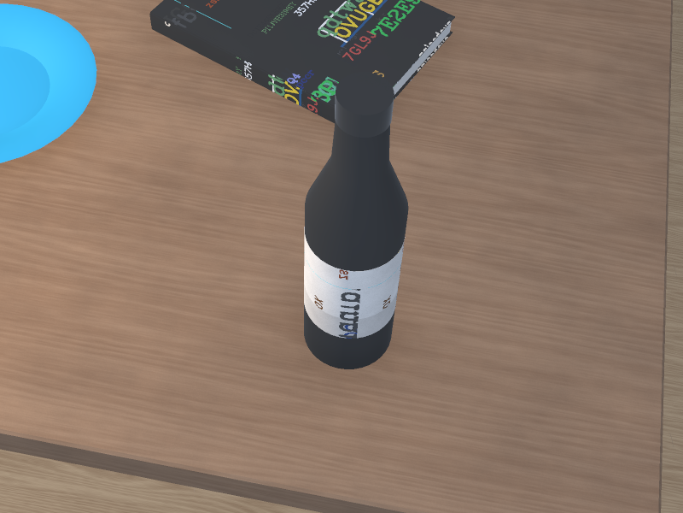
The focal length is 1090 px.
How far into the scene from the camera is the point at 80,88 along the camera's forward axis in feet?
2.776

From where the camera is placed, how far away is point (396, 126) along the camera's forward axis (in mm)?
852

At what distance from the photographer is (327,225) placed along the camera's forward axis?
24.04 inches

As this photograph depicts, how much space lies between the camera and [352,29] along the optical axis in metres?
0.887

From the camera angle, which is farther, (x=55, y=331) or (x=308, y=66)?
(x=308, y=66)

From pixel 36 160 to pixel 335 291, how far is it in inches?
11.68

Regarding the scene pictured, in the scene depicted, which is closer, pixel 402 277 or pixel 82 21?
pixel 402 277

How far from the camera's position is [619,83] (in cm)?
88.7

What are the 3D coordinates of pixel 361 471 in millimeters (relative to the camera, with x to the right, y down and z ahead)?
(13, 135, 684)

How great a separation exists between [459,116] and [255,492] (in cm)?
34.3

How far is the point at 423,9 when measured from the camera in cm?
90.4

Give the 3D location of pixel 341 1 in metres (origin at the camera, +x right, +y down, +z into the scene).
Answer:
(0.000, -0.212, 0.906)

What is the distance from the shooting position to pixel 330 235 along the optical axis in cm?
61.3

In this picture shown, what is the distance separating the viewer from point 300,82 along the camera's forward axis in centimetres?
85.1

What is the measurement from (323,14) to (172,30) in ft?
0.405

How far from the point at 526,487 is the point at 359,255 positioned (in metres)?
0.189

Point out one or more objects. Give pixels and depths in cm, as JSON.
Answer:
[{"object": "book", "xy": [308, 41], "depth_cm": 87.8}]

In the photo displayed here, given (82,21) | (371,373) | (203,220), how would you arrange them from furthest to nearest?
1. (82,21)
2. (203,220)
3. (371,373)
